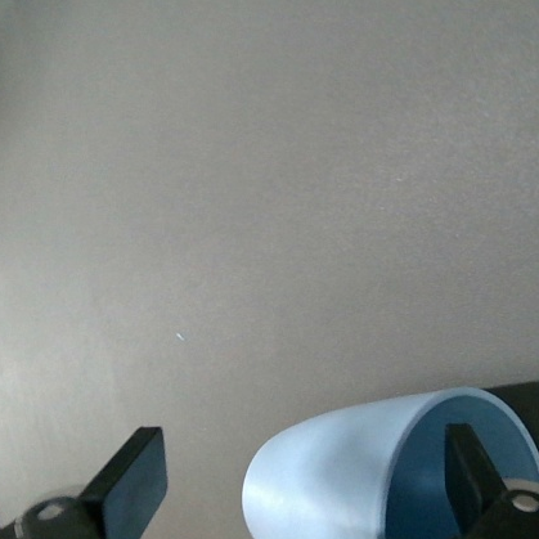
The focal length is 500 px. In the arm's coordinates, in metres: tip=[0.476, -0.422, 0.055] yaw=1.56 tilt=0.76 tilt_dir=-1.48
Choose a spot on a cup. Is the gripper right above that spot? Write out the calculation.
Cup: at (335, 483)
Spot straight below the gripper: (310, 457)
Gap right in the image: about 0.017 m
Gap up in the image: about 0.000 m
Image right, in the arm's axes = (cos(yaw), sin(yaw)) = (cos(1.56), sin(1.56)) = (0.011, 1.000)
Image up, in the arm's axes = (-sin(yaw), cos(yaw)) = (-1.000, 0.011)
Move = gap right * image right + gap up * image up = 0.017 * (0.011, 1.000) + 0.000 * (-1.000, 0.011) = (0.000, 0.017) m
New position = tip + move = (0.476, -0.422) + (0.000, 0.017) = (0.476, -0.405) m
Distance to move = sqrt(0.000^2 + 0.017^2) = 0.017 m
Lined up (within 0.02 m)? 0.017 < 0.02, so yes
